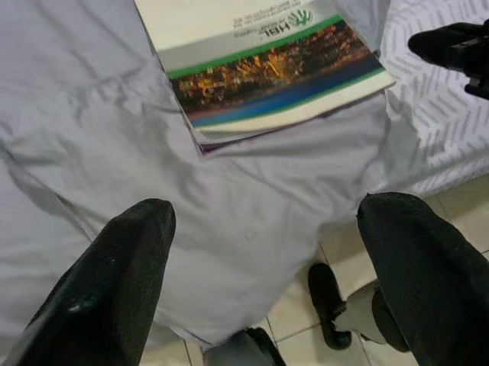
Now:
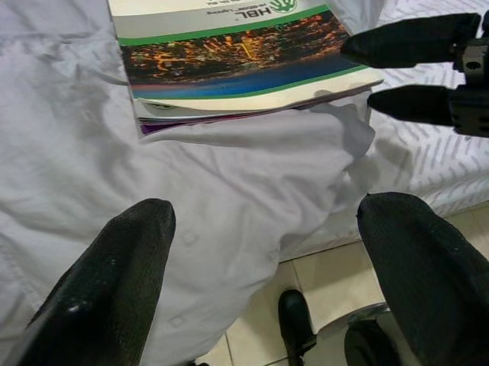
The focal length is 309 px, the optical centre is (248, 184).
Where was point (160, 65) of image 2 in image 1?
[205, 92]
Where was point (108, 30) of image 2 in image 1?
[154, 63]
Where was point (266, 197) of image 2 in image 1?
[304, 196]
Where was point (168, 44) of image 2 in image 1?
[207, 71]
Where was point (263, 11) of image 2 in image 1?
[283, 28]
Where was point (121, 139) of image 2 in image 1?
[187, 161]
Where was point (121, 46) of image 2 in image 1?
[170, 79]
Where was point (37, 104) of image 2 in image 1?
[124, 143]
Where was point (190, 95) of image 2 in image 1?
[234, 117]
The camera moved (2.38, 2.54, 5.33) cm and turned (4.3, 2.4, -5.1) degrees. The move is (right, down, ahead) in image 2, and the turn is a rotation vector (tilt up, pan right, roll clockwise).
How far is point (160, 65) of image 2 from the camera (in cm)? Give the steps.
In image 1: (205, 92)
Lens distortion: small
With the camera's turn undone = (205, 92) rotated by (-4.3, -2.4, 5.1) degrees = (200, 112)
Parallax in y = 112 - 65 = 47 px
Pixels from centre = 112 - 184 = -72 px
Depth = (focal length * move down - pixels from centre * move ahead) / parallax = (309 * 2.54 - (-72) * 5.33) / 47 = (784.86 - (-383.76)) / 47 = 1168.62 / 47 = 24.9 cm
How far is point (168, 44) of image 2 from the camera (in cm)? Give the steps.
In image 1: (207, 71)
Lens distortion: small
With the camera's turn undone = (207, 71) rotated by (-4.3, -2.4, 5.1) degrees = (204, 92)
Parallax in y = 92 - 44 = 48 px
Pixels from centre = 92 - 184 = -92 px
Depth = (focal length * move down - pixels from centre * move ahead) / parallax = (309 * 2.54 - (-92) * 5.33) / 48 = (784.86 - (-490.36)) / 48 = 1275.22 / 48 = 26.6 cm
